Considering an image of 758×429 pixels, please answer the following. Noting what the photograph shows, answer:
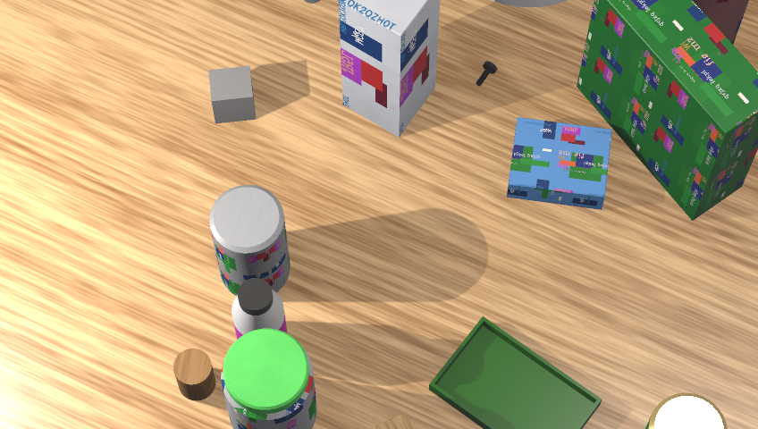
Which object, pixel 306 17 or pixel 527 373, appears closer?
pixel 527 373

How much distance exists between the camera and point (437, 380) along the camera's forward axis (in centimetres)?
166.3

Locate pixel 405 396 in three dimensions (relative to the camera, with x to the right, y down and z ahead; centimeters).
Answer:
(2.4, 16.6, 167.1)

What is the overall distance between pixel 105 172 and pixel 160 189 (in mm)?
57

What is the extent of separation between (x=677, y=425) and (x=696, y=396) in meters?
0.032

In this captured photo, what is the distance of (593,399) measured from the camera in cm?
165.6

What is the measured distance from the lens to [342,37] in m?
1.668

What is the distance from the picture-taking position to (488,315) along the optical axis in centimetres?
170.3

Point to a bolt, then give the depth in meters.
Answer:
(488, 70), 1.797 meters

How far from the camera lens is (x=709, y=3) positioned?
5.506 ft

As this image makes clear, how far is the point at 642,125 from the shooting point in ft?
5.626

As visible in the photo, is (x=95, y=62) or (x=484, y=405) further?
(x=95, y=62)

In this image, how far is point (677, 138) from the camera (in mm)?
1664

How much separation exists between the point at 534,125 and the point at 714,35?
0.705 feet

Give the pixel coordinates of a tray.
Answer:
(510,385)

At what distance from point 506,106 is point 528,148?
0.070 metres

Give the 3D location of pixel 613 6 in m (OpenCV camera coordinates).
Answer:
(0.208, -0.184, 1.622)

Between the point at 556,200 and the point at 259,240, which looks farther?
the point at 556,200

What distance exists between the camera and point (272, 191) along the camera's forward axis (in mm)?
1755
